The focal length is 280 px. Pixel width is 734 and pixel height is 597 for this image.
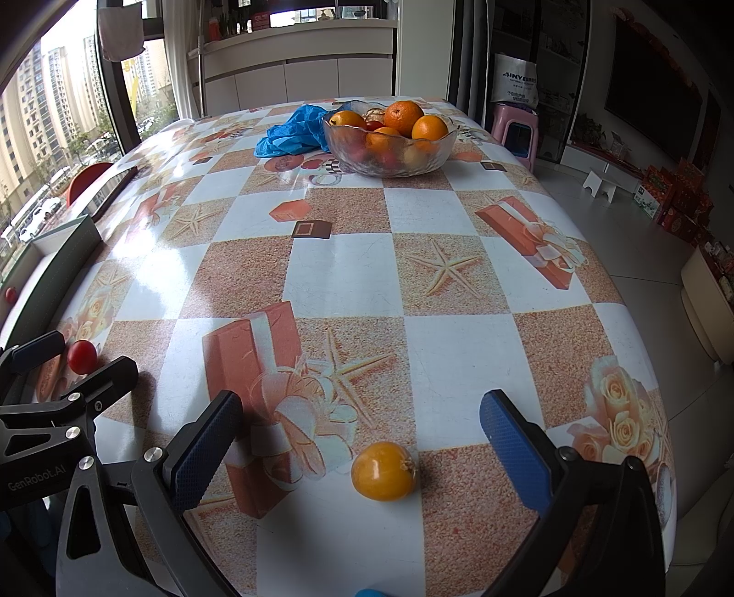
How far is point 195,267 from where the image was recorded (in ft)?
0.545

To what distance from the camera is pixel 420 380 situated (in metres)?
0.121

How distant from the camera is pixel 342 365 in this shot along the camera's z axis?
0.414 feet

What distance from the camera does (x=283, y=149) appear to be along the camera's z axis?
0.265m

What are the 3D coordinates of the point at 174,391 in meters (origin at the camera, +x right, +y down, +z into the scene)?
(-0.092, 0.039, 0.114)

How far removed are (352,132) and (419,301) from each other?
0.470ft

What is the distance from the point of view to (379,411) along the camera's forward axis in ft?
0.372

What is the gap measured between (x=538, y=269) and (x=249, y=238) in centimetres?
19.8

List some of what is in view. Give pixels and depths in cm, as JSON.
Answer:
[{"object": "yellow fruit", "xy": [385, 470], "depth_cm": 8.1}]

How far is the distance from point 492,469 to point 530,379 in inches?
1.92

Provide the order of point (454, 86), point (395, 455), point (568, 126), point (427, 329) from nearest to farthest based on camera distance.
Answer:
point (395, 455) < point (427, 329) < point (454, 86) < point (568, 126)

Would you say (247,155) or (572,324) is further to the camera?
(247,155)

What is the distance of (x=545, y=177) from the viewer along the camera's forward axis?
1.499 metres

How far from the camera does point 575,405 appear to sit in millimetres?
105

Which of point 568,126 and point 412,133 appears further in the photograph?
point 568,126

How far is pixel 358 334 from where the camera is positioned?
0.445ft

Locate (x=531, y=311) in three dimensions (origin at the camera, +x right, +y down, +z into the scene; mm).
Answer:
(98, -1, 141)

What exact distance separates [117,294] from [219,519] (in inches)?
6.93
